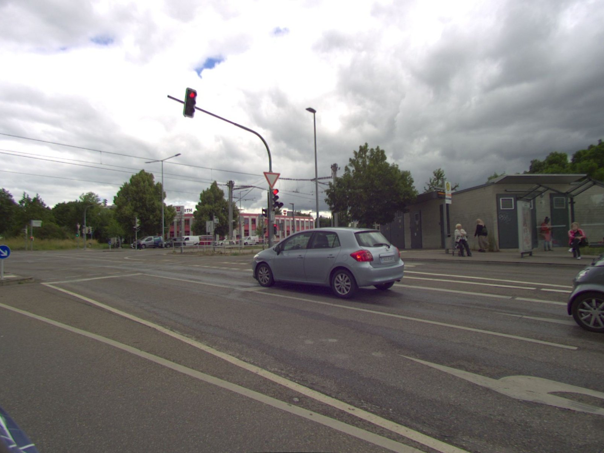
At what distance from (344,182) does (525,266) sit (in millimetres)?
15252

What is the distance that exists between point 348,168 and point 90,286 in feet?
62.5

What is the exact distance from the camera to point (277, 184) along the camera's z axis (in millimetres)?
19160

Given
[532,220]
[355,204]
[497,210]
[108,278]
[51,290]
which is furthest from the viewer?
[355,204]

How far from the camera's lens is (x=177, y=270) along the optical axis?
14.2m

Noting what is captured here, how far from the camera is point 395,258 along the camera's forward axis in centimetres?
841

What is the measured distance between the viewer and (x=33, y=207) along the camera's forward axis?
70.9 meters

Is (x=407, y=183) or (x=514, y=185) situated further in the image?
(x=407, y=183)

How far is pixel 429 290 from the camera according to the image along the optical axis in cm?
854

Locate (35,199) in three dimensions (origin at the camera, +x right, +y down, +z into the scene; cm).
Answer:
(-5066, -496, 7065)

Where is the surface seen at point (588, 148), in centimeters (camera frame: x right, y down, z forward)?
(2754, -732, 3667)

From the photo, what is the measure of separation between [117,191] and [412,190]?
5301 cm

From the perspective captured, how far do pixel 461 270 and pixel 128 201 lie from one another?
6071 centimetres

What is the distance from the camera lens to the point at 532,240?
15765mm

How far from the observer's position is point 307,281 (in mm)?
8876

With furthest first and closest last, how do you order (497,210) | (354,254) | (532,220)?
(497,210) → (532,220) → (354,254)

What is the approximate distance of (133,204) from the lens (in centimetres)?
6049

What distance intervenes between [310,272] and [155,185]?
2445 inches

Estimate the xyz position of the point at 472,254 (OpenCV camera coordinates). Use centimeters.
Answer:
(717, 114, 1596)

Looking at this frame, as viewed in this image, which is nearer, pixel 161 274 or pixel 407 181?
pixel 161 274

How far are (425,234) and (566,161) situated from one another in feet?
97.8

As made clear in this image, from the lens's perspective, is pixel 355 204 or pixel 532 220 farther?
pixel 355 204

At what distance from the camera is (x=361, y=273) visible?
25.6 ft
